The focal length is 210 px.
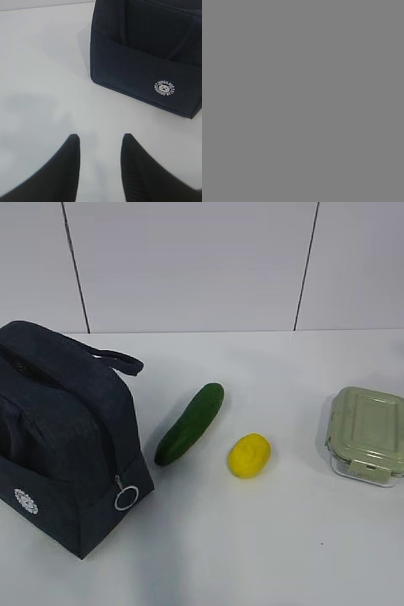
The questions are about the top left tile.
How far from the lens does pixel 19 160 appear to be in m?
0.32

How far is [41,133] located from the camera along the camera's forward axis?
0.34 meters

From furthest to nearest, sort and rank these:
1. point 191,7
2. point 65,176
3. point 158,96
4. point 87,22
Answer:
point 87,22 > point 158,96 > point 191,7 > point 65,176

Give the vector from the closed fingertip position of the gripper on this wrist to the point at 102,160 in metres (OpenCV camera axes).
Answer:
(0.003, 0.062, 0.196)

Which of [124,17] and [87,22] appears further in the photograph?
[87,22]

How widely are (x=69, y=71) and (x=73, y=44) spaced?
84mm

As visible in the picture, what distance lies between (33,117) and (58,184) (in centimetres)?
30.6

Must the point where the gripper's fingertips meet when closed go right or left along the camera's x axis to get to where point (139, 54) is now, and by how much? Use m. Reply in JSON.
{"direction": "right", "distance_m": 0.057}

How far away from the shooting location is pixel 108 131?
1.137ft

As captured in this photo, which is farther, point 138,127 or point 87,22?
point 87,22

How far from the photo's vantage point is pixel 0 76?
1.356ft

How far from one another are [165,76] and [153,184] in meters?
0.26

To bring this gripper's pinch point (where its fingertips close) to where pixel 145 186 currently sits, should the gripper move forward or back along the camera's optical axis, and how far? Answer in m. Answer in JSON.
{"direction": "back", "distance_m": 0.051}

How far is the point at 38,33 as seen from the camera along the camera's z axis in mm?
494

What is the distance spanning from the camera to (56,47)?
0.47m

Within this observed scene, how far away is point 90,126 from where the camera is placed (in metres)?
0.35

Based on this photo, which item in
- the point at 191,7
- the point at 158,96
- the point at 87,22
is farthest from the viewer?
the point at 87,22

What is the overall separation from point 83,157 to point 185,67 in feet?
0.65

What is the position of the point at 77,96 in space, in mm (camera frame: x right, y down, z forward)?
(-44, -8, 386)

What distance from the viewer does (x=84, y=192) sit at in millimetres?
292

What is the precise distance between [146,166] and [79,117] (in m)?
0.28

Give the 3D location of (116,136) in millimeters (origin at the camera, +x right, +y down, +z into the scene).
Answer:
(26, 57, 341)

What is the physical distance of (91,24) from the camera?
1.696ft

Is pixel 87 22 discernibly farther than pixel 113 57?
Yes

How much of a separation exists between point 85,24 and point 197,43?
0.32m

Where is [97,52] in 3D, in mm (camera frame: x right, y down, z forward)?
(-6, -79, 335)

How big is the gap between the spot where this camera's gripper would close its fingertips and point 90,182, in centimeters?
20.0
